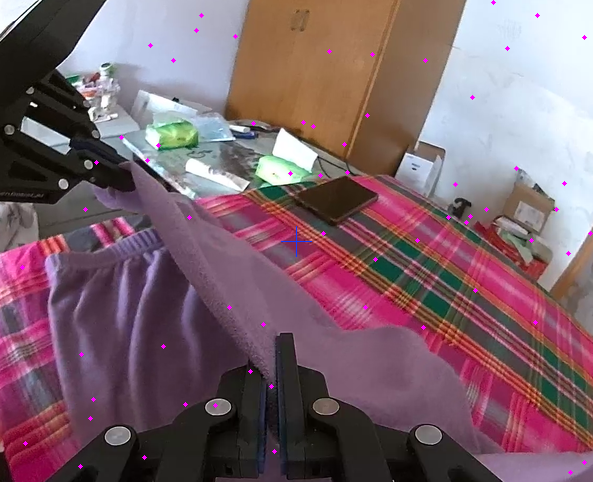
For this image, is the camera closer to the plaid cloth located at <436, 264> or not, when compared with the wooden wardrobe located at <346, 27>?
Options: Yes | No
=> Yes
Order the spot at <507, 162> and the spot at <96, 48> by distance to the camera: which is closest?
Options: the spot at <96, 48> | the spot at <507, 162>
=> the spot at <96, 48>
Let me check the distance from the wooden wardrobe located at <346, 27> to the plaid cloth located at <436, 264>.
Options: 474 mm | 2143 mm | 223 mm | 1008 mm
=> 1008 mm
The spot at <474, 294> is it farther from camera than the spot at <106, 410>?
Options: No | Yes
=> Yes
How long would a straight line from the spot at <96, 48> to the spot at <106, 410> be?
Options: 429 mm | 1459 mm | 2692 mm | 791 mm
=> 1459 mm
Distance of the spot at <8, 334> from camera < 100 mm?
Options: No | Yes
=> No
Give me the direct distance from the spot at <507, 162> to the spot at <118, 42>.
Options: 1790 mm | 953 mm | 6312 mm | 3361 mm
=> 1790 mm
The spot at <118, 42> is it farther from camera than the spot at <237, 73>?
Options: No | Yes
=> No
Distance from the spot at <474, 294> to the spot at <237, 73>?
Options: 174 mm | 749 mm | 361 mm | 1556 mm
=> 1556 mm
